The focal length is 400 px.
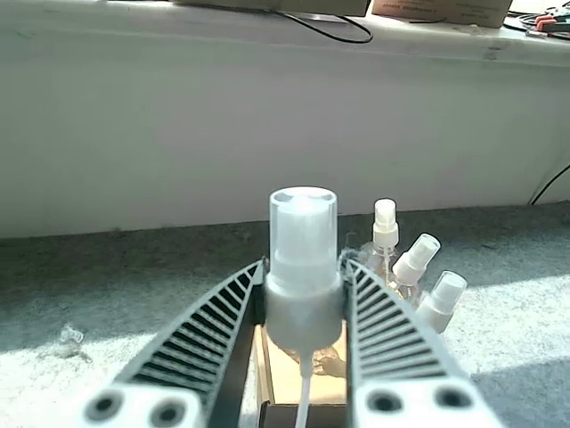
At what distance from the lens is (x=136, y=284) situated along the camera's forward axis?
43.8 cm

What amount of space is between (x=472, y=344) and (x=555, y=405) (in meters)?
0.086

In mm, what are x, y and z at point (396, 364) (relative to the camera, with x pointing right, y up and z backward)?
(23, -32, -85)

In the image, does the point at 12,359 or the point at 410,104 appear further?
the point at 410,104

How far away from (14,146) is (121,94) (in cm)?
12.3

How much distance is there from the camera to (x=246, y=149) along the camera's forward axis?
0.492 meters

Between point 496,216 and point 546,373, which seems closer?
point 546,373

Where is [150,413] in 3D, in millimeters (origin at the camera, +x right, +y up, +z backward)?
(-24, -35, -72)

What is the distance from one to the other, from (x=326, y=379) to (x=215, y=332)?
29.7cm

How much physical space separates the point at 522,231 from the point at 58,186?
646 millimetres

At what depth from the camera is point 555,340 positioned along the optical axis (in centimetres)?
44.2

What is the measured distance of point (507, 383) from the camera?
38.9 centimetres

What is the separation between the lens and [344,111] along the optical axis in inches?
19.66

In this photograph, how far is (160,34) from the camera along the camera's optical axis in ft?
1.226

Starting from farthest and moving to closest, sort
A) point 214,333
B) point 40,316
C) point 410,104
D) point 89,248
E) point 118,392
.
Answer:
point 410,104 > point 89,248 > point 40,316 > point 214,333 > point 118,392

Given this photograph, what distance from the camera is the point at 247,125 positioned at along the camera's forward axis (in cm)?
47.4

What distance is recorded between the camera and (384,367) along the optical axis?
84 millimetres

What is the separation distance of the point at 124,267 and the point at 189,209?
0.351ft

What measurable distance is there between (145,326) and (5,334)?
123mm

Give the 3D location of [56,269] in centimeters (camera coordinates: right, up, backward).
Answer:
(-25.0, -6.1, -44.2)

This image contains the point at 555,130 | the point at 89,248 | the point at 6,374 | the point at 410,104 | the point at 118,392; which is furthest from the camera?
the point at 555,130

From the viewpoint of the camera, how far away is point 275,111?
0.473 meters

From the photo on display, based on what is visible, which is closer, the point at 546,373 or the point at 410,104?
the point at 546,373
